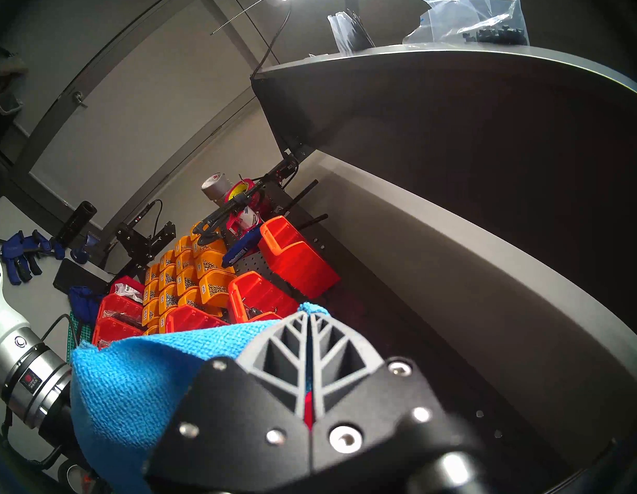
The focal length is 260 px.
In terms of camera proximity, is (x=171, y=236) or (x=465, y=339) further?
(x=171, y=236)

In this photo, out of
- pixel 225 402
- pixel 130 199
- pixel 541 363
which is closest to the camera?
pixel 225 402

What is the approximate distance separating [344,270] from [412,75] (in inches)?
13.99

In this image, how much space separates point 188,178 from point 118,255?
0.84 meters

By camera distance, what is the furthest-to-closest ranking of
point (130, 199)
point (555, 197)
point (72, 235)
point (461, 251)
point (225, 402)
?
point (130, 199) → point (72, 235) → point (461, 251) → point (555, 197) → point (225, 402)

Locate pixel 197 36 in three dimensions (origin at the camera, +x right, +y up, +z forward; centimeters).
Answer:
(-95.3, 167.5, 169.2)

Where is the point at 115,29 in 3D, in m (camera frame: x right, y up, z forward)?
(-1.518, 1.647, 1.363)

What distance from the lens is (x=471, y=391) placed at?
0.994 ft

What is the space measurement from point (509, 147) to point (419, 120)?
0.13m

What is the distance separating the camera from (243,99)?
2.12 m

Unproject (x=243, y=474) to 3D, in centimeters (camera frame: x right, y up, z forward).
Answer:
(-1.5, -4.6, 4.3)

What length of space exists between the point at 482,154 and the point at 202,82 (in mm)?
2343

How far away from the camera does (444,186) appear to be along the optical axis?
41.6 centimetres

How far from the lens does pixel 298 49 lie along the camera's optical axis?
1.86 metres

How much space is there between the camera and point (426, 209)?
65.1cm

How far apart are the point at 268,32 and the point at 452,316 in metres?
2.50

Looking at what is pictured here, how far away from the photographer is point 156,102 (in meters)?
1.80

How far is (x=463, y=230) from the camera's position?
0.56 meters

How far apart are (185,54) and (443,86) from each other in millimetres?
2328

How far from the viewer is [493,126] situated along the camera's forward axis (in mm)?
244

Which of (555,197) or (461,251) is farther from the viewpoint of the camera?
(461,251)

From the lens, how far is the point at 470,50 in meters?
0.19

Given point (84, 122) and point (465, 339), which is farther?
point (84, 122)
